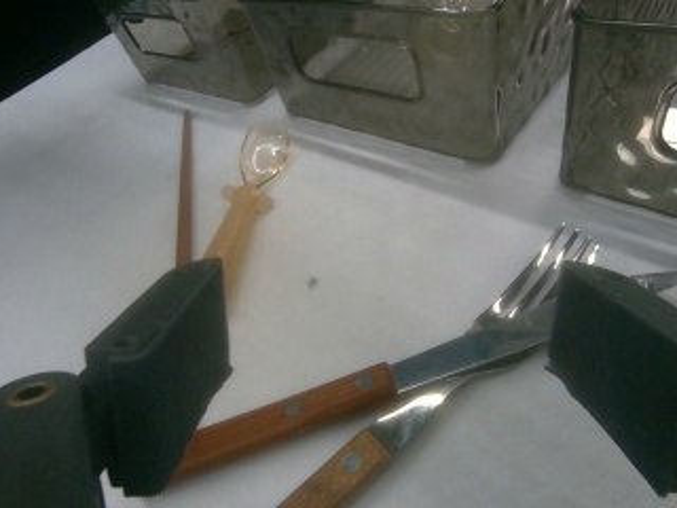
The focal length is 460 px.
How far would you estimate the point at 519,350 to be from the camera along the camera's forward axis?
0.16 meters

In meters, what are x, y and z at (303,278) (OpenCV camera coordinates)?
(-0.016, 0.011, 0.213)

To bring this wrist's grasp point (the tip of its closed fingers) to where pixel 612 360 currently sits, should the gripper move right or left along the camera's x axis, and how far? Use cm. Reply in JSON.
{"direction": "right", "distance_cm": 3.4}

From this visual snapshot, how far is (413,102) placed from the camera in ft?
0.73

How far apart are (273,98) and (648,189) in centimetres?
23.9

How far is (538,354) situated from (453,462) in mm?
48

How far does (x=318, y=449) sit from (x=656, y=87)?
167 mm

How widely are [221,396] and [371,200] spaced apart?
4.61 inches

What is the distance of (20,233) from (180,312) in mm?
290

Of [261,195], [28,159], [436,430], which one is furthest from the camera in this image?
[28,159]

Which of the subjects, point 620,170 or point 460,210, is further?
point 460,210

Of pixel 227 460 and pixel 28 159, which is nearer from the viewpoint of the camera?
pixel 227 460

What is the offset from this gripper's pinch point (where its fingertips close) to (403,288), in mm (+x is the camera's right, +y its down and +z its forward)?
(17, 8, 83)

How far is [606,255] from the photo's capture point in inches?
7.04

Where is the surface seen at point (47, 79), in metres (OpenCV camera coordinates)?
(-0.295, -0.177, 0.469)

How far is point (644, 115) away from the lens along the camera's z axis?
0.16 meters

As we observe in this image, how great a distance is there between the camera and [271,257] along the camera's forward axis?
0.23 m

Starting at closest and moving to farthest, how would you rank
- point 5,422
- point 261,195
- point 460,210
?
point 5,422
point 460,210
point 261,195

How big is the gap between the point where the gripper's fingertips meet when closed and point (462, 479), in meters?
0.08

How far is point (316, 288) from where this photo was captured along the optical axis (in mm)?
208

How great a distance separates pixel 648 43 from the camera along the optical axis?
0.463ft

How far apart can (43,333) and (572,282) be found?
0.819 feet

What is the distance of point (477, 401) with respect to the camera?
0.516 feet

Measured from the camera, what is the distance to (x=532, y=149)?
0.743ft

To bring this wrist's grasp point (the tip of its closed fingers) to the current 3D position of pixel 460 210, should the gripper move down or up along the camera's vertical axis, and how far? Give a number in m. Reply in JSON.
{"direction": "up", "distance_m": 0.027}

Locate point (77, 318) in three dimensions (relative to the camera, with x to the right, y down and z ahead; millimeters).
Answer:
(-134, 33, 237)

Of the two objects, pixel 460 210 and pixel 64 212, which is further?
pixel 64 212
